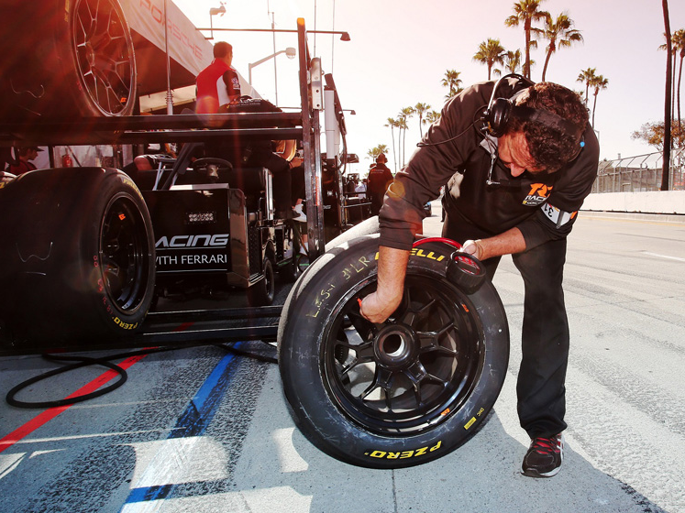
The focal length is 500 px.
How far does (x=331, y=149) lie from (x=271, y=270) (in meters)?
2.27

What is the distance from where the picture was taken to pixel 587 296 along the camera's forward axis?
523 cm

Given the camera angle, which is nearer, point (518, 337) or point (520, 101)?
point (520, 101)

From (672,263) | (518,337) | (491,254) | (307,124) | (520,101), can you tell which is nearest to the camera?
(520,101)

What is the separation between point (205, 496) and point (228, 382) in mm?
1248

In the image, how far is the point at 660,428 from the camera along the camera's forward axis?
2.36m

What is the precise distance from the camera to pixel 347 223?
976 centimetres

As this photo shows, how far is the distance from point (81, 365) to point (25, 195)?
4.95 ft

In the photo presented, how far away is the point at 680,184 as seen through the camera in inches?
923

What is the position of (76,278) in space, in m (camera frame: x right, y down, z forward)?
(-1.28, 0.11, 2.47)

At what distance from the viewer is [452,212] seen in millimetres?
2702

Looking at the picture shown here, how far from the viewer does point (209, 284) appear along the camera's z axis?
4248 mm

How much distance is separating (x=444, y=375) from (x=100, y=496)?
1.52 m

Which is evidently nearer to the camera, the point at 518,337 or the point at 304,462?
the point at 304,462

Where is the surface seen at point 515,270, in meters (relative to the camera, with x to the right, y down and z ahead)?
(2.48, 0.20, 7.02)

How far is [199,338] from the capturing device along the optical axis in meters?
2.65

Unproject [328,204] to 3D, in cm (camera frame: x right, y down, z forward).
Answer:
(-21, -83, 806)

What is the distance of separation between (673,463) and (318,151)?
2259 millimetres

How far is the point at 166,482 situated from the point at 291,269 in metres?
4.51

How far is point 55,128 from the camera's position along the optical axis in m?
2.77

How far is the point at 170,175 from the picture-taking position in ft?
15.0

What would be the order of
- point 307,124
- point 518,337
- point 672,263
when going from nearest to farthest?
point 307,124
point 518,337
point 672,263

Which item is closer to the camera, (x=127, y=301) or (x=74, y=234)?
(x=74, y=234)
